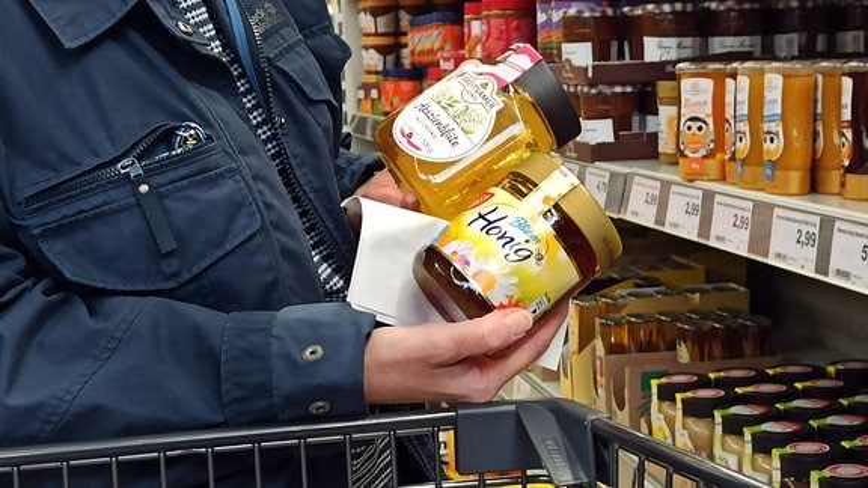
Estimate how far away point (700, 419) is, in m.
1.760
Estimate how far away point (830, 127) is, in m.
1.620
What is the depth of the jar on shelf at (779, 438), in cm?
157.6
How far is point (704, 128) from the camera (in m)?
1.856
